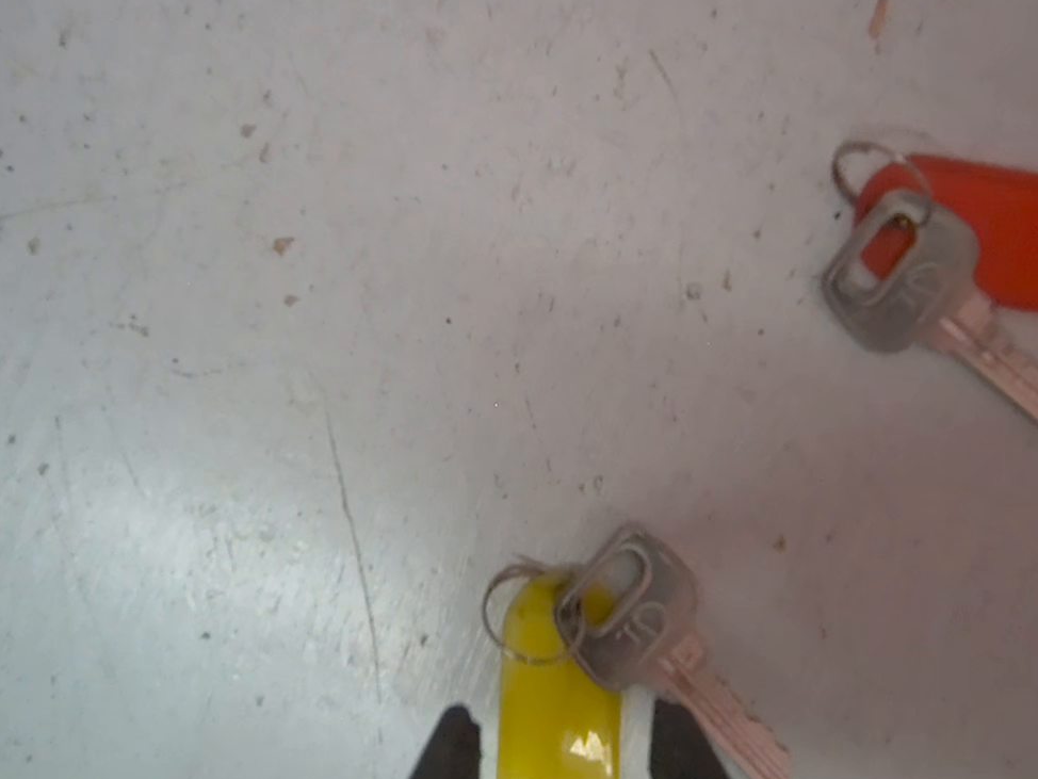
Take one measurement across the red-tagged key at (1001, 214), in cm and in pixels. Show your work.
True size ~ 2.1 cm
Opposite edges: (988, 295), (1009, 169)
Size in the image = sqrt((1009 - 988)**2 + (295 - 169)**2) = 128 px
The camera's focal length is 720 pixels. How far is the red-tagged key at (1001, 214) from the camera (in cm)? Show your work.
Distance from the camera = focal length * true size / size in the image = 720 * 2.1 / 128 = 11.8 cm
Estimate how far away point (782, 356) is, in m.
0.129
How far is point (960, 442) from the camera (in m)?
0.128
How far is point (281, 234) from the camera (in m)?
0.132
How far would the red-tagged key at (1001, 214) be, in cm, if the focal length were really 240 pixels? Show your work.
Distance from the camera = focal length * true size / size in the image = 240 * 2.1 / 128 = 3.9 cm
